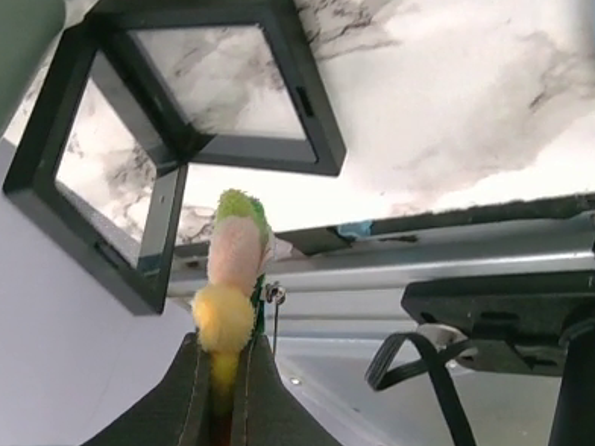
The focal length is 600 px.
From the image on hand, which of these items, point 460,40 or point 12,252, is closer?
point 460,40

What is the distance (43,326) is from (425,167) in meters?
0.254

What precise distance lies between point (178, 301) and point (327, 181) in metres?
0.216

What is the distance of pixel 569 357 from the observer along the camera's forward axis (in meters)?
0.214

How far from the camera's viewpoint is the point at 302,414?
9.0 cm

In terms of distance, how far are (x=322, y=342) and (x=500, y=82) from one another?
235 millimetres

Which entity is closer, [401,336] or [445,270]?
[401,336]

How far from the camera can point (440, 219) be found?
23.5cm

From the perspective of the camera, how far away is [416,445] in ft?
1.620

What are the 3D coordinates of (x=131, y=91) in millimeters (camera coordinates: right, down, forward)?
(-57, -45, 203)

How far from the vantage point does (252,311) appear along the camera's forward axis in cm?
13.2

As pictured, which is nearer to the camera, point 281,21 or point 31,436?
point 281,21

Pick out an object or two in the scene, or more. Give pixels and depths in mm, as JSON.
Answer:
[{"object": "open black frame box", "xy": [179, 113], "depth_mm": 224}]

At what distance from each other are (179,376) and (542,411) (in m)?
0.286

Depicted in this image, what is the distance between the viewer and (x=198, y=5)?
0.569 feet

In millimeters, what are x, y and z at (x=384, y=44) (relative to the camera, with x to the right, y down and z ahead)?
(23, -48, 168)

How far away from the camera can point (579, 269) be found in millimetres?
219

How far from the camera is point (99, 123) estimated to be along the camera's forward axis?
0.853 feet
